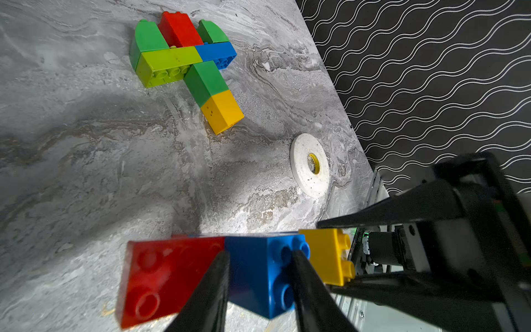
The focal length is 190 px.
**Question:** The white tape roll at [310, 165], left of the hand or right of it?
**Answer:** Easy: right.

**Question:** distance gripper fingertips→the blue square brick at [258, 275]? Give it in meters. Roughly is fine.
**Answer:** The gap is 0.01 meters.

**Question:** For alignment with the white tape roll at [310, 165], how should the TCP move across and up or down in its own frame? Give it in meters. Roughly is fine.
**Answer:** It's 0.10 meters to the right and 0.10 meters down.

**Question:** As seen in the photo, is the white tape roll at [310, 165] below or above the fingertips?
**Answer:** In the photo, the white tape roll at [310, 165] is above the fingertips.

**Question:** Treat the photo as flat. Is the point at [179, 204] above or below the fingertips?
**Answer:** In the photo, the point at [179, 204] is above the fingertips.

